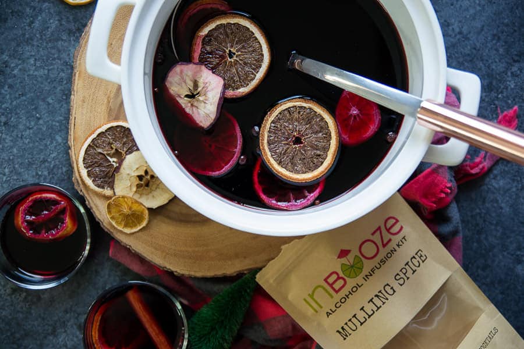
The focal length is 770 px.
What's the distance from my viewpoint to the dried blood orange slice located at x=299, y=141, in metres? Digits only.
0.675
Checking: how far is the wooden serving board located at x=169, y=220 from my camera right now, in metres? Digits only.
0.708
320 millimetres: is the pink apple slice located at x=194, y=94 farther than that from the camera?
Yep.
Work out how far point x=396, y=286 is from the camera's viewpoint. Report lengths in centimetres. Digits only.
70.3
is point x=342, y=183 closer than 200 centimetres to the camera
Yep.
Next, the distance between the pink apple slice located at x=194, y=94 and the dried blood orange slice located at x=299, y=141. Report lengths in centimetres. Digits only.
10.1
